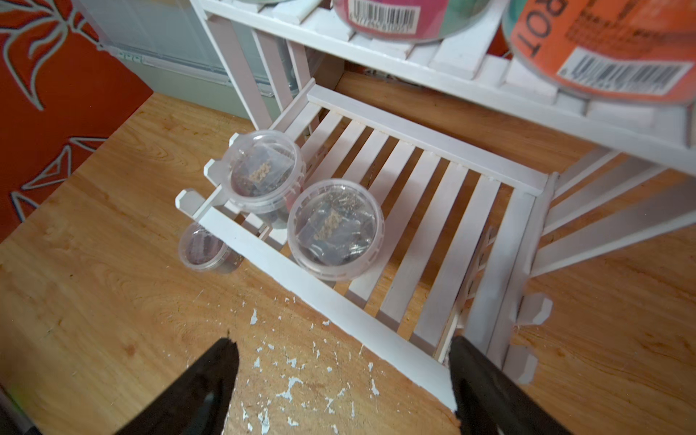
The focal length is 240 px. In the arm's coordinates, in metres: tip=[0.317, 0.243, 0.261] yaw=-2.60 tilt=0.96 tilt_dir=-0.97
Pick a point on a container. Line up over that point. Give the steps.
Container: at (337, 218)
Going straight down, the gripper lands at: (357, 351)
Gap right in the image ≈ -0.009 m
Gap up in the image ≈ 0.080 m
Image right, in the arm's axes = (cos(yaw), sin(yaw)) = (cos(-2.60), sin(-2.60)) = (-0.857, -0.516)
Image up, in the arm's axes = (-sin(yaw), cos(yaw)) = (0.516, -0.857)
Move = gap right * image right + gap up * image up = -0.009 * (-0.857, -0.516) + 0.080 * (0.516, -0.857) = (0.049, -0.064) m
Target = tip + move = (0.317, 0.243) + (0.049, -0.064) = (0.366, 0.179) m
Length of the move = sqrt(0.049^2 + (-0.064)^2) = 0.081 m
Lined up before moving (within 0.02 m)? 0.081 >= 0.02, so no
